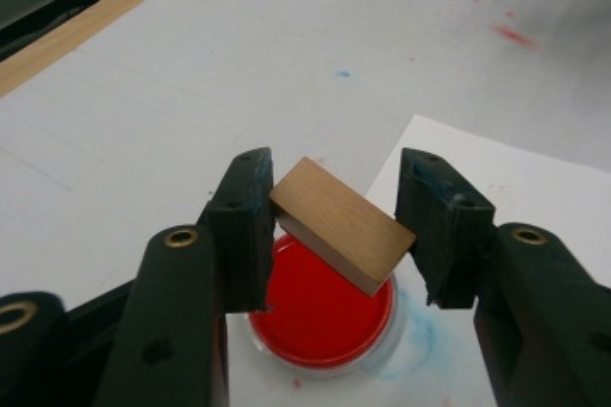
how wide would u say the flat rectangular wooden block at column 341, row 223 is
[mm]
Edge to edge, the flat rectangular wooden block at column 341, row 223 spans 17 millimetres.
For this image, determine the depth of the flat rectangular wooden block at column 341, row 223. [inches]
The camera sees the flat rectangular wooden block at column 341, row 223 at a depth of 3.4 inches.
